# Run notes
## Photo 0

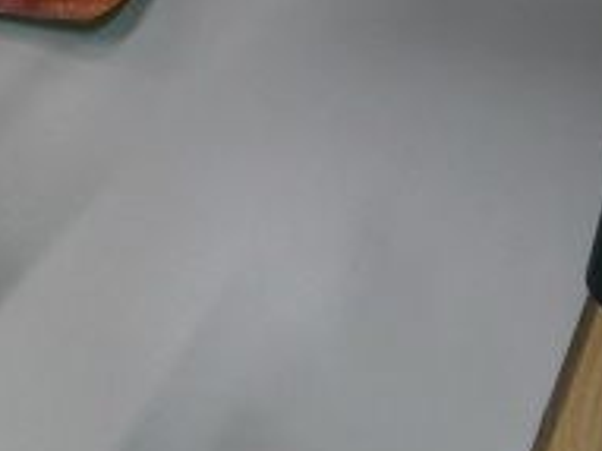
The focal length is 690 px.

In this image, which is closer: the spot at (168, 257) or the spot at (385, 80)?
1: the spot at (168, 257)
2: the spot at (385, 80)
1
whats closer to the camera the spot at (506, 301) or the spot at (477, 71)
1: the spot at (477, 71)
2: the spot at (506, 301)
2
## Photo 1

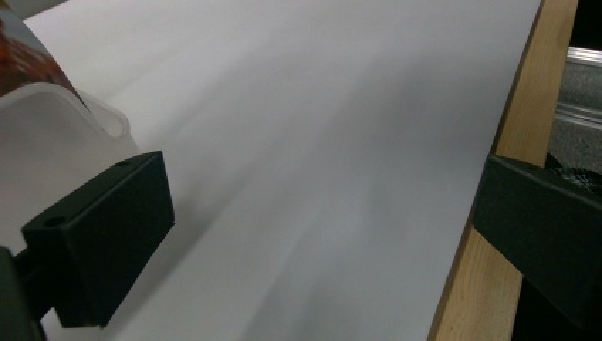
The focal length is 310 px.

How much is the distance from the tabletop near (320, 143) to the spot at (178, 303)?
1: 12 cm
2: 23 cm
1
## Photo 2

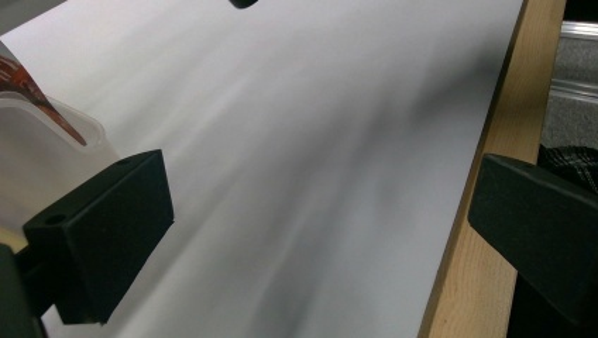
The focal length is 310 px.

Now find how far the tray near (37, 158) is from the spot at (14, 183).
1 cm.
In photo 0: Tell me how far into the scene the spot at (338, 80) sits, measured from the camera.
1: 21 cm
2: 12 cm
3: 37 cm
1
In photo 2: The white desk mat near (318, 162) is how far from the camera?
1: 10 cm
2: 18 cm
2
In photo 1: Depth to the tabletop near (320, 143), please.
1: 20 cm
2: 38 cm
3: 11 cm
1
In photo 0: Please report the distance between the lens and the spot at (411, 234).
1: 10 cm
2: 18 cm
2
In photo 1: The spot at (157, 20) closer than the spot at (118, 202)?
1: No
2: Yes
1
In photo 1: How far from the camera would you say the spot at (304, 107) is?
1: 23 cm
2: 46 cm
1
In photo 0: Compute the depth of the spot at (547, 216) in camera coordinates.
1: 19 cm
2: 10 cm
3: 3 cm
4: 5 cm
1
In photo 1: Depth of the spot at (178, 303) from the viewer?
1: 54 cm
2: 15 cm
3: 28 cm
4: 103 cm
2
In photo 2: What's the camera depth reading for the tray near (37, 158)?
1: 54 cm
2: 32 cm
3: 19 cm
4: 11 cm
4
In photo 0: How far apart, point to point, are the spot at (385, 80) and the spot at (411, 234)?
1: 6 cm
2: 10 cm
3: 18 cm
1
